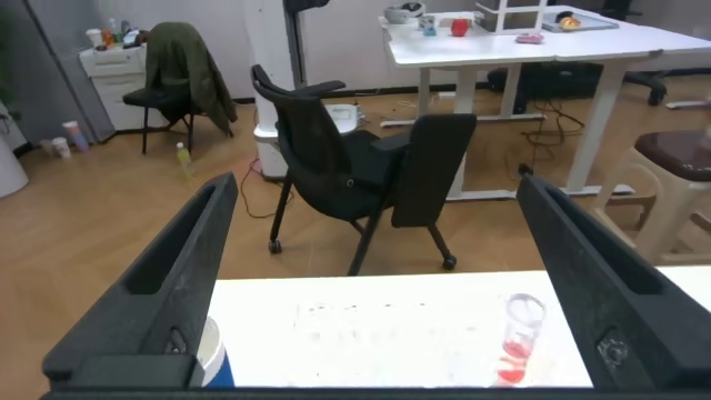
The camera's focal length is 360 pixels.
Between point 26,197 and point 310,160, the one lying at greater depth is point 26,197.
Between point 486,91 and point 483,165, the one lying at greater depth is point 486,91.
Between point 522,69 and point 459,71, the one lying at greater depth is point 522,69.
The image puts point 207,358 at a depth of 0.31 metres.
